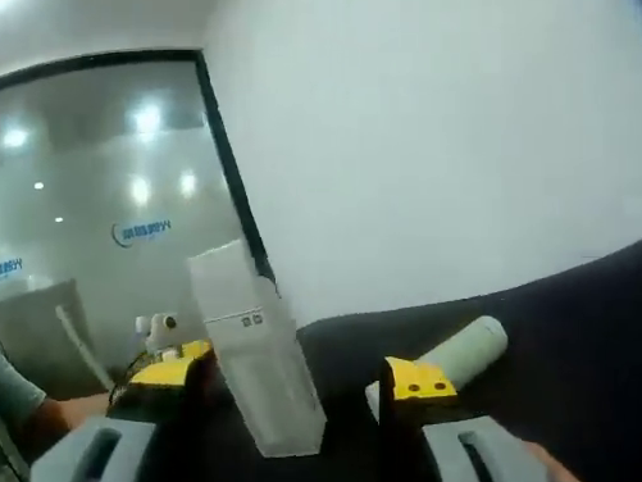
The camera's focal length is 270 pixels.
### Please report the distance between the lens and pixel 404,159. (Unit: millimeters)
579

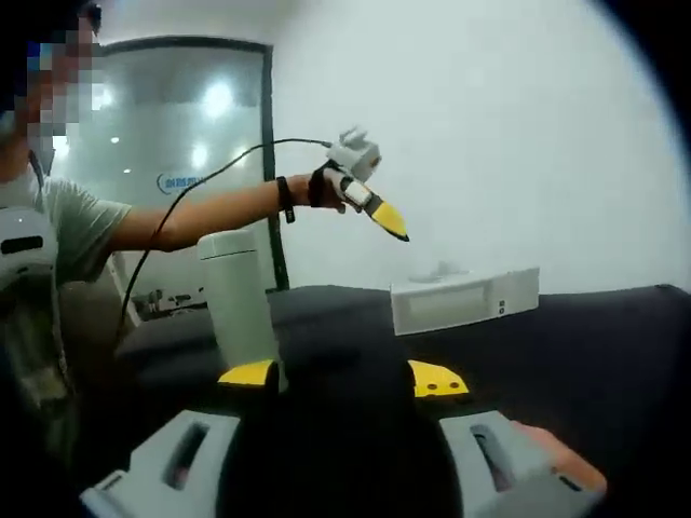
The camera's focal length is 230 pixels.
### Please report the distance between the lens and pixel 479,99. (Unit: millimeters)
340

